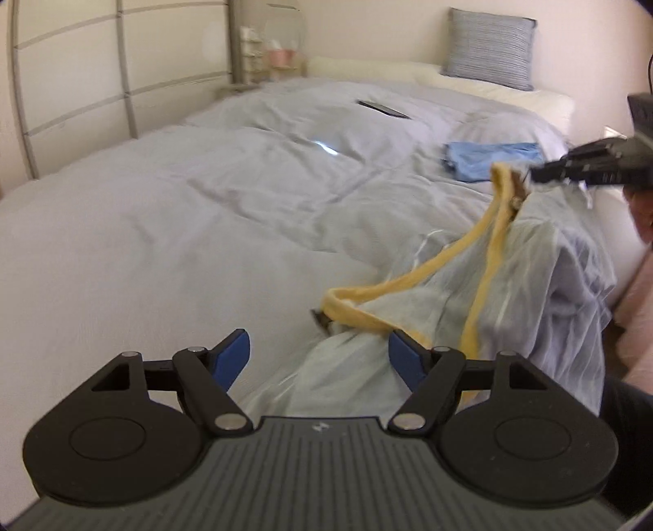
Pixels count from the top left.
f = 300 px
Camera distance of pixel (x=387, y=245) (cm)? 28.0 centimeters
which is deeper pixel (x=195, y=294) or pixel (x=359, y=501) pixel (x=195, y=294)
Tell me the distance between pixel (x=359, y=501) and pixel (x=247, y=111). I need it in cm. 90.4 centimeters
Work out how far pixel (x=247, y=111) is from the camera's viewpoint. I need it in cm. 77.5 centimeters
Estimate how far from the lens pixel (x=444, y=17) is. I need it in cm. 103.9 centimeters
Is it more than 10 centimeters from the camera to pixel (x=248, y=286)? yep
Estimate the true distance between pixel (x=270, y=306) and pixel (x=444, y=17). I need it in cm. 162.3 centimeters
Estimate, in the real 3D scene, the distance from pixel (x=248, y=286) to pixel (x=387, y=245). I need it in cm. 13.2 centimeters
